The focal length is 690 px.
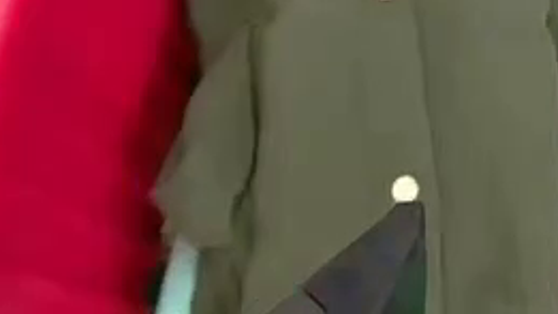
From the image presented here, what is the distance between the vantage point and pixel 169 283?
344 mm

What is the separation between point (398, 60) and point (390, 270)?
0.770ft

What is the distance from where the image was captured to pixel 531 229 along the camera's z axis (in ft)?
0.910

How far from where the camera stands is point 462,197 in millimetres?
289

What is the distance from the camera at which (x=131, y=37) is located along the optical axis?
35.3 centimetres

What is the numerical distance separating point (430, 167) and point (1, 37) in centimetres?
16.4

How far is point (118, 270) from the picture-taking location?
361mm

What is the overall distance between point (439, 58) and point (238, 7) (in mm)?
113

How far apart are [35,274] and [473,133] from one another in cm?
18.2

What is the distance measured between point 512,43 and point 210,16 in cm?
15.8

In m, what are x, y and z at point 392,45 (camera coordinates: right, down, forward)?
(0.051, -0.050, 0.305)

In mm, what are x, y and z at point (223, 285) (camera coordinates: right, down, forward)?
(-22, 56, 320)

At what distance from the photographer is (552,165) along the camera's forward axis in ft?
0.930

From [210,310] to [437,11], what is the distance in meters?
0.168

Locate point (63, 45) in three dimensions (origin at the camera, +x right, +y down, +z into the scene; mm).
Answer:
(-82, -44, 294)

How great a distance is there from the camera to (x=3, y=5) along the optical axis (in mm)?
250

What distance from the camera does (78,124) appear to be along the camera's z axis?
312 millimetres

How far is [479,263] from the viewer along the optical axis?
280 millimetres
